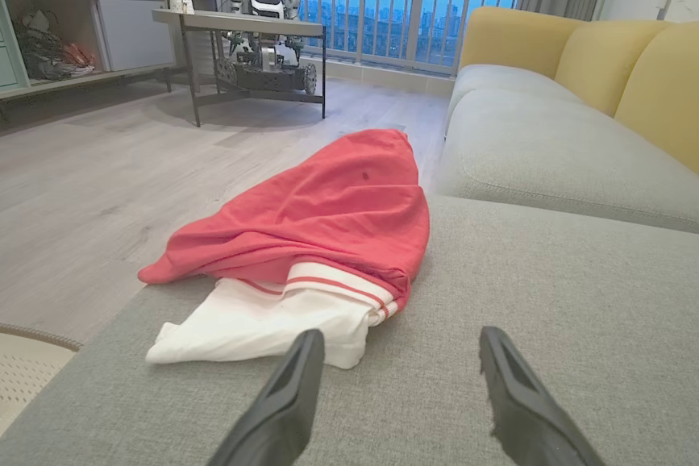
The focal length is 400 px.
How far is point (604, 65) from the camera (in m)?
1.59
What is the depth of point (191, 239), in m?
0.30
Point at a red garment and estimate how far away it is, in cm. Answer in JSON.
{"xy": [336, 214], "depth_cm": 32.1}
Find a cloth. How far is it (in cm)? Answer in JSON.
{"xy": [314, 243], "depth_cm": 28.4}
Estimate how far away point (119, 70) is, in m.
1.95
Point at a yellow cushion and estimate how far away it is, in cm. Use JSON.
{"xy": [605, 45], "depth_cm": 162.3}
